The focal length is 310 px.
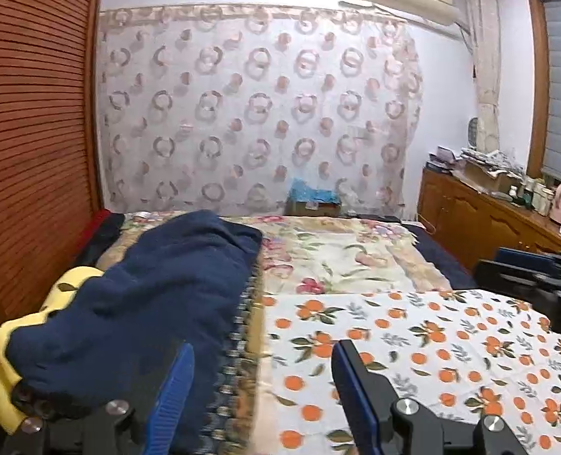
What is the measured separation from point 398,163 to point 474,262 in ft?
3.039

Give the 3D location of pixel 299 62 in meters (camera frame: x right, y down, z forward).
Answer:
(0.139, -1.141, 1.903)

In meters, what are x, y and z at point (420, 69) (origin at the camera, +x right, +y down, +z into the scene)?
(1.070, -1.238, 1.966)

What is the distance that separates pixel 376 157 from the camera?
216.7 cm

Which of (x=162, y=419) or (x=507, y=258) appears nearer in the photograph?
(x=162, y=419)

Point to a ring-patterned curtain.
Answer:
(257, 115)

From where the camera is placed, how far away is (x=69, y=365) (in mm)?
162

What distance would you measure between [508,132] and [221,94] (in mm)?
2034

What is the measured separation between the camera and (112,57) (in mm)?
1686

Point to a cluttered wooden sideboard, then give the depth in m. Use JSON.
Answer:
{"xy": [492, 214], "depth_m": 1.509}

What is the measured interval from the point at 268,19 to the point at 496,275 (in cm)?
216.5

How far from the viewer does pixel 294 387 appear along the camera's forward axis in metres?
0.285

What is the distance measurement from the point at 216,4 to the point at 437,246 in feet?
6.629

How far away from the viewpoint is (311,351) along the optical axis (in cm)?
33.7

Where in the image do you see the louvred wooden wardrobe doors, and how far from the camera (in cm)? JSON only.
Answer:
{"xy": [15, 134], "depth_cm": 56.9}

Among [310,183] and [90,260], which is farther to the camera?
[310,183]

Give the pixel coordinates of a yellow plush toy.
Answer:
(0, 385)

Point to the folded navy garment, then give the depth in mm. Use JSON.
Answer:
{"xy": [162, 305], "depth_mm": 233}

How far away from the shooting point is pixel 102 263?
0.910 m

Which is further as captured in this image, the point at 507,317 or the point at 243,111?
the point at 243,111

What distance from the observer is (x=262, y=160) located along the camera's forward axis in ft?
6.963

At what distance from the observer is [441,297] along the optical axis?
1.495 feet
